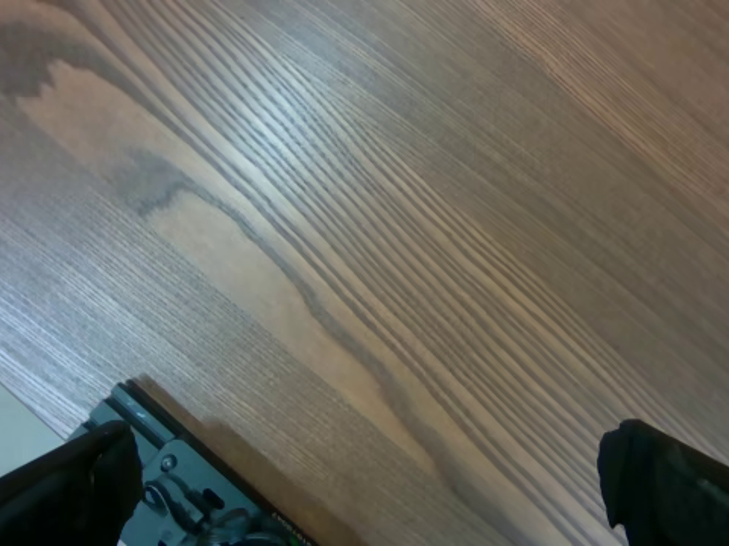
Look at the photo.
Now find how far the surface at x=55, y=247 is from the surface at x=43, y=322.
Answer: approx. 5.1 cm
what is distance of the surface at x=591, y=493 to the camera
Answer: approx. 33.1 cm
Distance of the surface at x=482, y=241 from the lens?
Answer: approx. 34.6 cm
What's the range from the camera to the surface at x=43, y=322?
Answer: approx. 33.7 cm
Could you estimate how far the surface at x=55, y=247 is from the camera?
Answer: approx. 34.2 cm
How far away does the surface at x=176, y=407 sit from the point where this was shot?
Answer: approx. 33.3 cm
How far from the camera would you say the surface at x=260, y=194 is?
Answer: approx. 34.7 cm
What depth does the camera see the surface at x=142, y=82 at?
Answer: approx. 35.3 cm
